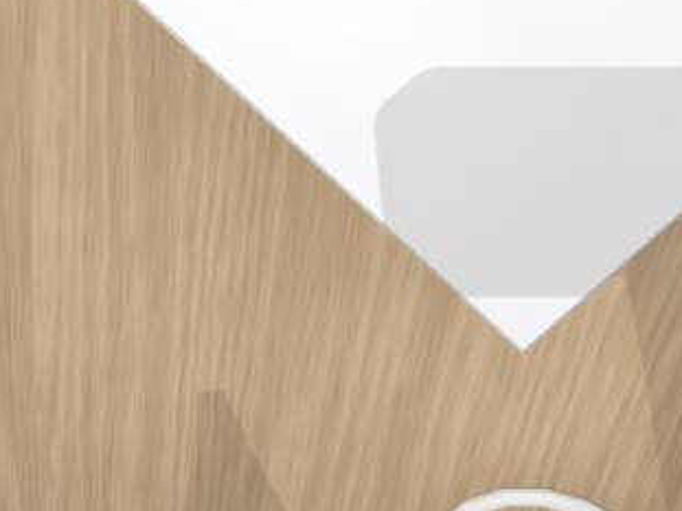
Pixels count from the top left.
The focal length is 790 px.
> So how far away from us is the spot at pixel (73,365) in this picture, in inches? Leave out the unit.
7
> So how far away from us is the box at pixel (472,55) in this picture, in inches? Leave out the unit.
4
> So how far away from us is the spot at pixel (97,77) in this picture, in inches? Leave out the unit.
6
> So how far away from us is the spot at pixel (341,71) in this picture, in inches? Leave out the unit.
4
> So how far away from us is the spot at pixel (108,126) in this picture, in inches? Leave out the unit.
6
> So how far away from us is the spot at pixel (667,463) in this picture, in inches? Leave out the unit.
7
